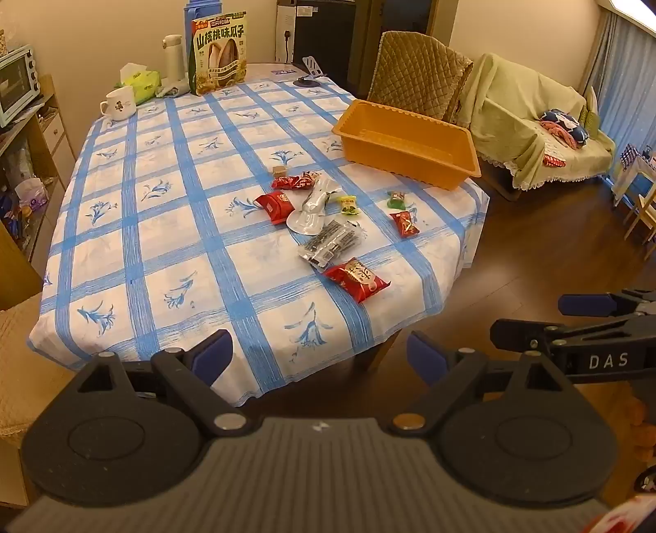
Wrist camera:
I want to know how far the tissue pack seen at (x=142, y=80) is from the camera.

Around 0.722 m.

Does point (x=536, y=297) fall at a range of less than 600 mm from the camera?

No.

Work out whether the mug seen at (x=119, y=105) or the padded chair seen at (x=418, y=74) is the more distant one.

The padded chair.

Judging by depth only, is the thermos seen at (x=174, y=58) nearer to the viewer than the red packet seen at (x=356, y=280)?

No.

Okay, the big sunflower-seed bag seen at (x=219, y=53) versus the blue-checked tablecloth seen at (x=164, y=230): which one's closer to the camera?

The blue-checked tablecloth.

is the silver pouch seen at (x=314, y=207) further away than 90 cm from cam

No.

